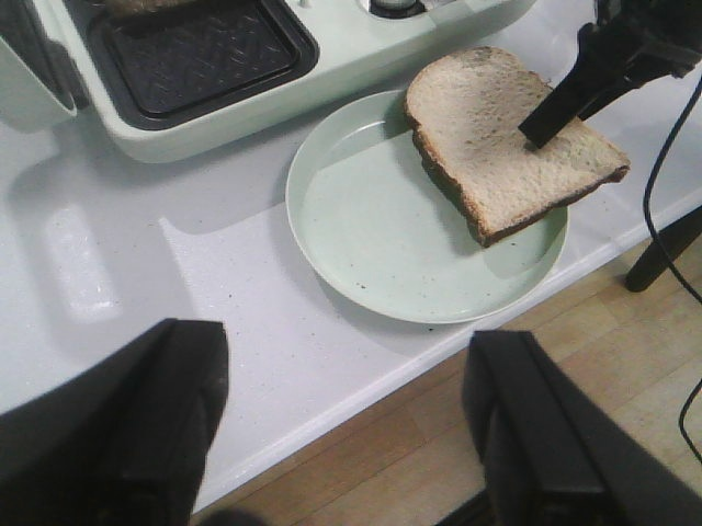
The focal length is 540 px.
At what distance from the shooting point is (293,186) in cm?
35.6

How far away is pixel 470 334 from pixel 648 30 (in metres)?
0.188

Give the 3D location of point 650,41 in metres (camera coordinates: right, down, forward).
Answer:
(0.147, -0.097, 0.267)

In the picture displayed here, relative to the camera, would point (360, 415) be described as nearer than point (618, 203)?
Yes

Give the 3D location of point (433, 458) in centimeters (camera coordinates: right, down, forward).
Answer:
(15.4, 41.4, 101.6)

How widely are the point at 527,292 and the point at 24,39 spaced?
305 mm

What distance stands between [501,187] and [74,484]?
1.020 ft

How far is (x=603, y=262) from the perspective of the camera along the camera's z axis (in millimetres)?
361

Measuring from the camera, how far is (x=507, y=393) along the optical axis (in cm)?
8.8

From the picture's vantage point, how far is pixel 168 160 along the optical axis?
35.2 centimetres

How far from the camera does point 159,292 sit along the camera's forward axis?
0.341 metres

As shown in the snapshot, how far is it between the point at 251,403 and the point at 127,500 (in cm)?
24.3

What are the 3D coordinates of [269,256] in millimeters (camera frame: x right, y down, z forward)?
(-55, 12, 354)

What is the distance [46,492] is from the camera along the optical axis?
0.213 ft

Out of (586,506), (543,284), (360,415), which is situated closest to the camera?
(586,506)

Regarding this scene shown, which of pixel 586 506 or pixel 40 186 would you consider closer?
pixel 586 506

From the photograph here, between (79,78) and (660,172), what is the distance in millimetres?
407

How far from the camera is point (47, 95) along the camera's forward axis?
26.8 centimetres

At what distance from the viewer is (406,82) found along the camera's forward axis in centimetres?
43.2

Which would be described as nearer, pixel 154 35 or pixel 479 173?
pixel 479 173

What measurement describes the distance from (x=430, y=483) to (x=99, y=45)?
0.912 meters

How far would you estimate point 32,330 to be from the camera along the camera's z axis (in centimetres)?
32.7

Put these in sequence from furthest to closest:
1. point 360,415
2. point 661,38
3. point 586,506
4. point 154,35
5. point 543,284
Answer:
point 154,35 → point 543,284 → point 360,415 → point 661,38 → point 586,506
